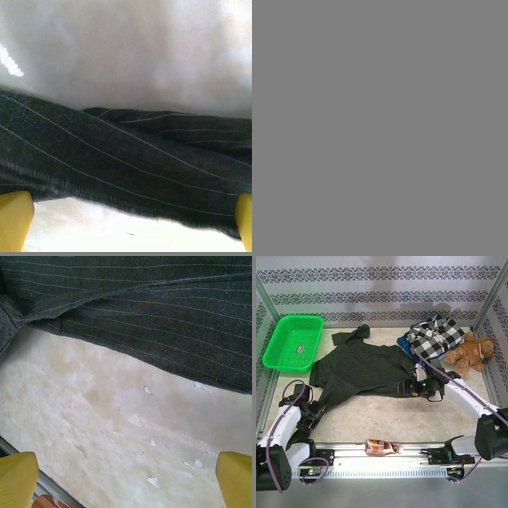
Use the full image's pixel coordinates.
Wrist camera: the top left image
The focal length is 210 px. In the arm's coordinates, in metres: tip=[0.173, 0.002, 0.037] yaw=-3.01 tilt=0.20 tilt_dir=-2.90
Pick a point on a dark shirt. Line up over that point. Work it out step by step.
Dark shirt: pixel (125, 167)
Where the gripper would land: (132, 197)
Error right in the picture ≈ -0.002 m
Error up in the picture ≈ 0.012 m
Picture right, in the arm's axes = (cos(yaw), sin(yaw)) = (cos(-3.01), sin(-3.01)) = (-0.991, -0.131)
Picture up, in the arm's axes = (-sin(yaw), cos(yaw)) = (0.131, -0.991)
Move = error right × picture right + error up × picture up = -0.002 × (-0.991, -0.131) + 0.012 × (0.131, -0.991) = (0.004, -0.012) m
Target = tip + move = (0.173, 0.002) + (0.004, -0.012) = (0.177, -0.010) m
Length of the move = √(0.004² + (-0.012)²) = 0.013 m
Already lined up (within 0.02 m)? 0.013 < 0.02, so yes
